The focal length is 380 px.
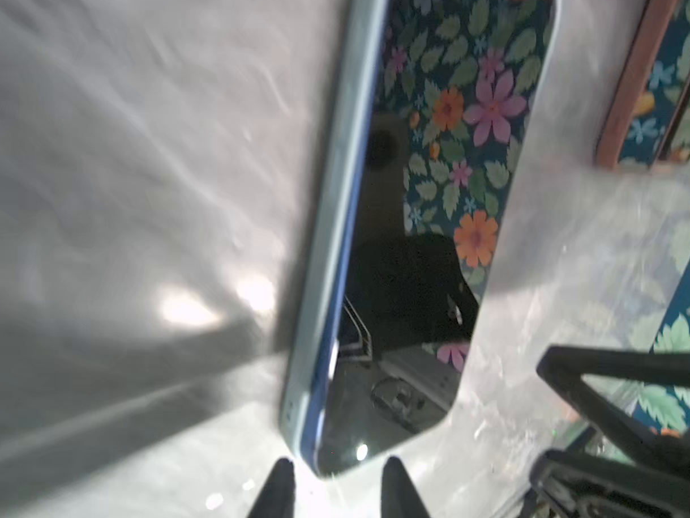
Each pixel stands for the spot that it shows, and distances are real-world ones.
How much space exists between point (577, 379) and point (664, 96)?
0.156 meters

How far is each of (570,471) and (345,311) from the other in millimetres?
78

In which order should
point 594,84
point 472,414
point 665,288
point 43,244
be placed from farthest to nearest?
point 665,288, point 472,414, point 594,84, point 43,244

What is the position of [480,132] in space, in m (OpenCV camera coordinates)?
(0.042, -0.037, 0.119)

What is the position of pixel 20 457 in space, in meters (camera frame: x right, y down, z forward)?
(-0.066, 0.038, 0.075)

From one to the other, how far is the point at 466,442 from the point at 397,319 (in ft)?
0.477

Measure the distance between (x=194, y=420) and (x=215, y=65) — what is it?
0.080 metres

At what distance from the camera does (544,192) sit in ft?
0.599

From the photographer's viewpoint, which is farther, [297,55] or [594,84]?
[594,84]

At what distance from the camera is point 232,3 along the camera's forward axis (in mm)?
72

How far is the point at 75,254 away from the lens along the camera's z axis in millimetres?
70

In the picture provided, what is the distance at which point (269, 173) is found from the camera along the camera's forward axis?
0.291 feet

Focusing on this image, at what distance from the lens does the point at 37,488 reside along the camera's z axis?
0.259ft

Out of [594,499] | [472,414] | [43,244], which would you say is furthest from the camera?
[472,414]

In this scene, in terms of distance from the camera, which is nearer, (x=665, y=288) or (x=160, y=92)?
(x=160, y=92)

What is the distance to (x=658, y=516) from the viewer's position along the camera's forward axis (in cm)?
10.0

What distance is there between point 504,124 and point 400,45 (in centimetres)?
4.3

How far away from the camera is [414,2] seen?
9.6 centimetres

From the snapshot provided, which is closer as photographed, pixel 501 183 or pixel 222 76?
pixel 222 76

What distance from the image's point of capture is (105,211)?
0.230ft

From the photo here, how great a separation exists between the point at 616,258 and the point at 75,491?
35.1cm

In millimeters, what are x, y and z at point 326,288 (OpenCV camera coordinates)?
(-5, 7, 103)

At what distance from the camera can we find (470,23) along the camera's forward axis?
4.27 inches
